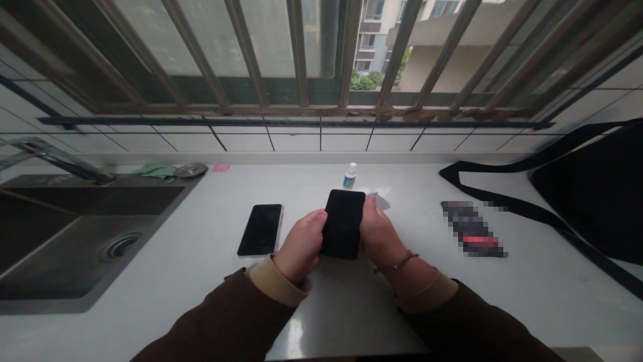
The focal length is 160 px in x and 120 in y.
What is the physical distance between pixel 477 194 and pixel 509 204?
2.83 inches

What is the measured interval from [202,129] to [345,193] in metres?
0.456

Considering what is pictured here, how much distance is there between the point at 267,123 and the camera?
1.420 feet

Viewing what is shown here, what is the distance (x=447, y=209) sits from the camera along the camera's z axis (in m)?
0.407

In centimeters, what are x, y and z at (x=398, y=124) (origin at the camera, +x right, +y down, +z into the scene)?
(20.2, -21.2, 44.7)

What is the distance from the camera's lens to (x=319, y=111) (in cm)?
41.5

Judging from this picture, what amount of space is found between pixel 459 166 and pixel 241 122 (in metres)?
0.688

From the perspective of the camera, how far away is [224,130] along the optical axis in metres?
0.448

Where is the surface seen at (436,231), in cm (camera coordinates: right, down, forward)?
(24.7, 15.0, 36.2)

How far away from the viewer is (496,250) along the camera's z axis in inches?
12.41

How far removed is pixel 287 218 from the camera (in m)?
0.385

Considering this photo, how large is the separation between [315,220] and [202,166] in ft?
1.520

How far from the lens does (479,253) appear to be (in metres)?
0.324

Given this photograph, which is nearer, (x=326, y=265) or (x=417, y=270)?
(x=417, y=270)

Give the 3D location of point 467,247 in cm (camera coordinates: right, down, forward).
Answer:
(29.2, 18.0, 33.3)

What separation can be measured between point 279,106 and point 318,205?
0.354 metres

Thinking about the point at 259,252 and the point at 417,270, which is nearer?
the point at 417,270

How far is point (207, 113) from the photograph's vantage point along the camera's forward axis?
41.2 cm

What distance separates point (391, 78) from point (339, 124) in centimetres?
16.8

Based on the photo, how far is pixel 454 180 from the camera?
0.508 meters
